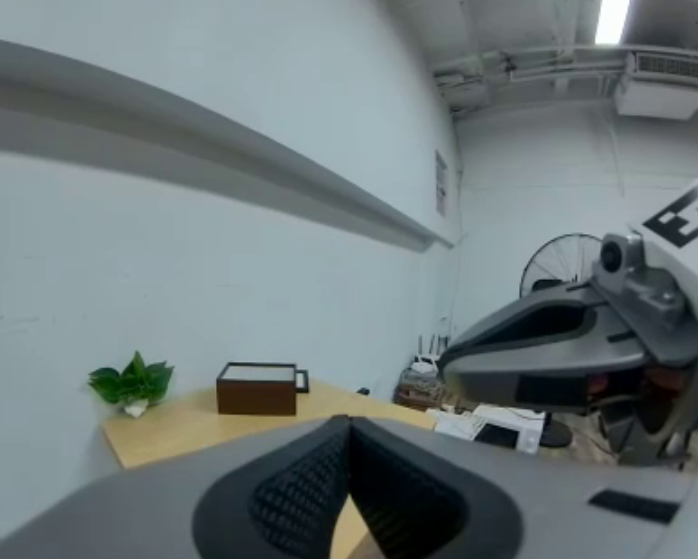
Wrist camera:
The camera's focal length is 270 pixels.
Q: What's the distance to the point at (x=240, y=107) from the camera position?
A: Relative to the camera, the point at (x=240, y=107) sits at a depth of 0.64 meters.
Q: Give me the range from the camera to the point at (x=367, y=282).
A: By my estimate, the point at (x=367, y=282) is 1.61 meters from the camera.
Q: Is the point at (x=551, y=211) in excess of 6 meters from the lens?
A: Nope.
